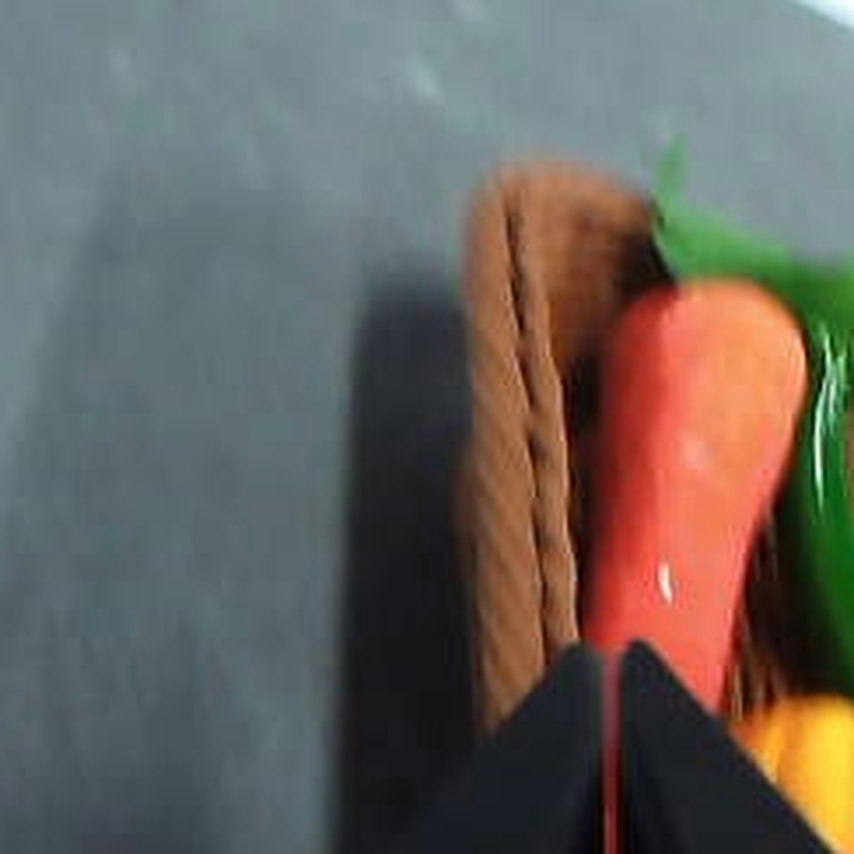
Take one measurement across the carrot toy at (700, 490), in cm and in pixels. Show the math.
Actual span ≈ 3.4 cm
Opposite edges: (596, 466), (770, 507)
Apparent span = sqrt((770 - 596)^2 + (507 - 466)^2) = 179 px
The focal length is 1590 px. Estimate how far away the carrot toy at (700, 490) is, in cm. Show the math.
Depth = focal length * actual span / apparent span = 1590 * 3.4 / 179 = 30.2 cm
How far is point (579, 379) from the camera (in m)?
0.344
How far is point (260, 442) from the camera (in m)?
0.325
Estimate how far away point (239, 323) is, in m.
0.351
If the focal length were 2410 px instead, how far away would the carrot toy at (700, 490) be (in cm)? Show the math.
Depth = focal length * actual span / apparent span = 2410 * 3.4 / 179 = 45.8 cm
